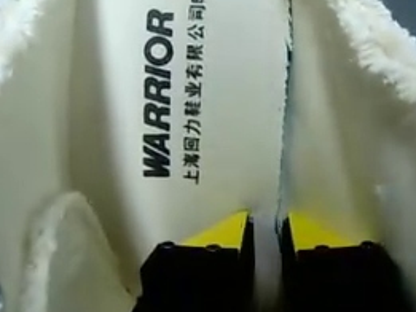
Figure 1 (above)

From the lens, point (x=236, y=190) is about 104 mm away.
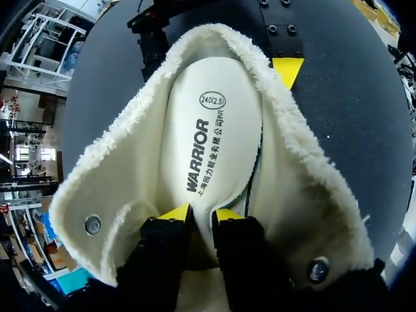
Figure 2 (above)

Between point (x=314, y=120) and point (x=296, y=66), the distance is 46 mm.
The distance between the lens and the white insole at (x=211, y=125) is 93 mm.
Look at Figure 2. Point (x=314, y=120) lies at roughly 89 mm from the camera.
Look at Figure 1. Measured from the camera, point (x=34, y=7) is 64 mm away.
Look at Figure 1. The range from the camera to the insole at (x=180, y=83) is 96 mm.
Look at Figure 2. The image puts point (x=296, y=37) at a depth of 53 mm.
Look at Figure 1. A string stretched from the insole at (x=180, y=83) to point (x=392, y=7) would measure 81 mm.
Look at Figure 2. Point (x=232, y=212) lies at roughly 90 mm from the camera.
